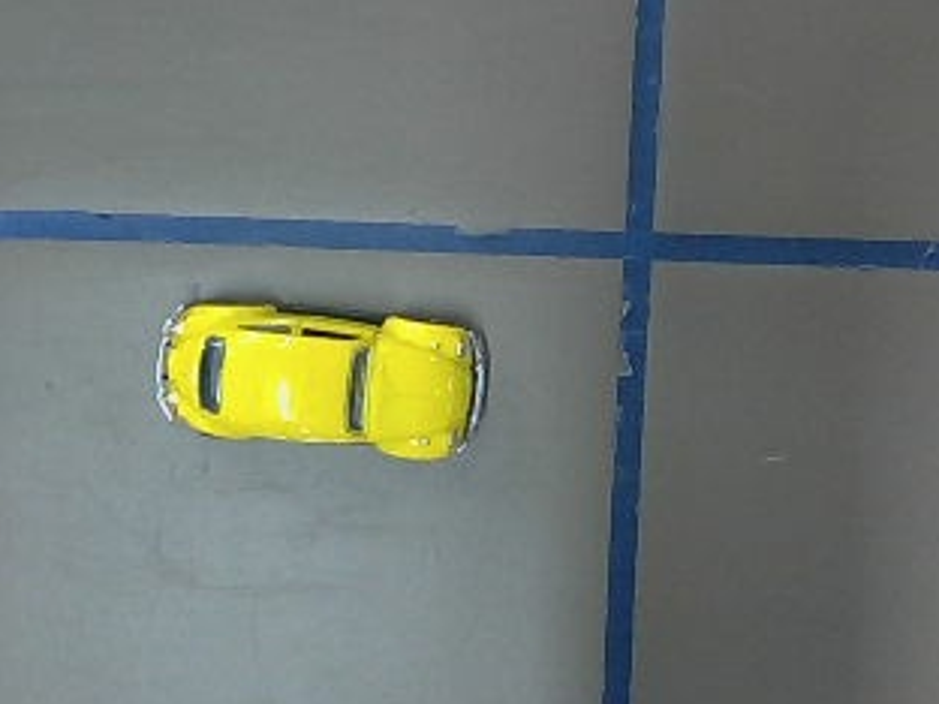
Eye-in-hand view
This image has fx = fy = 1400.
> From the image, estimate how long the car really is.
Estimated 4.4 inches.
> I'm about to grab the car. How wide is it?
I'd put it at 1.7 inches.
> Range to the car?
The camera is 18.3 inches from the car.
